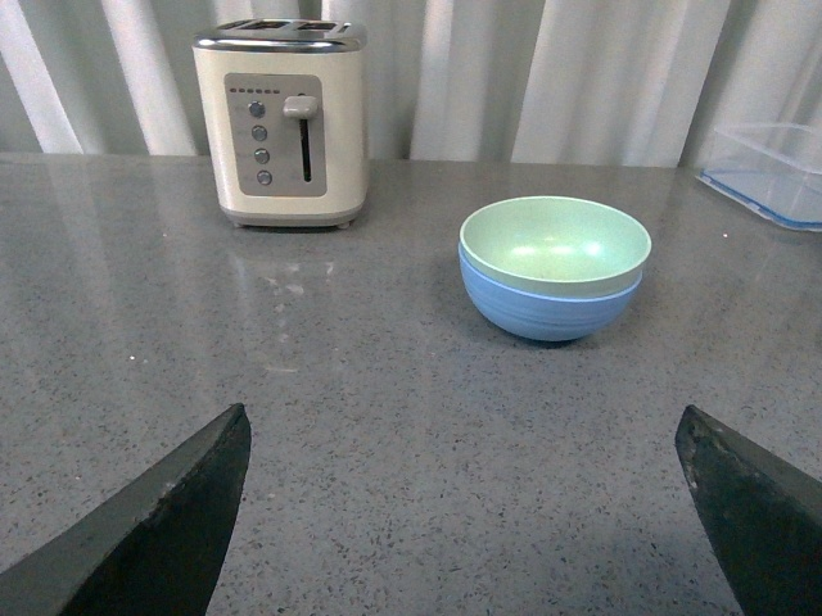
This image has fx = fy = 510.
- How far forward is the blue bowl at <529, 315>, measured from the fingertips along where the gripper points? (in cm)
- 22.7 cm
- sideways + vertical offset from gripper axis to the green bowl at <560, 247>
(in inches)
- Right by 4.8 in, then down by 4.0 in
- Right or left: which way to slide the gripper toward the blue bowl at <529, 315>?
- Right
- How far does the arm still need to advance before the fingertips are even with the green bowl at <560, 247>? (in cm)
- 33.6 cm
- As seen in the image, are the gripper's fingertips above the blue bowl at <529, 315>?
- No
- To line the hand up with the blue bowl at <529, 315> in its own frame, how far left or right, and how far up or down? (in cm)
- Right by 7.3 cm, then down by 10.6 cm
